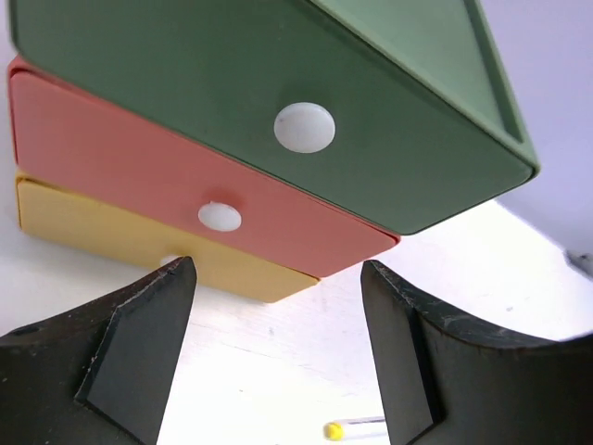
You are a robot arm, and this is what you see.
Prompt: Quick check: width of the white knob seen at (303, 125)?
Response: Roughly 2.1 cm.

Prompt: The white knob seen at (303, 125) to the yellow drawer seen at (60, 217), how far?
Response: Roughly 15.9 cm.

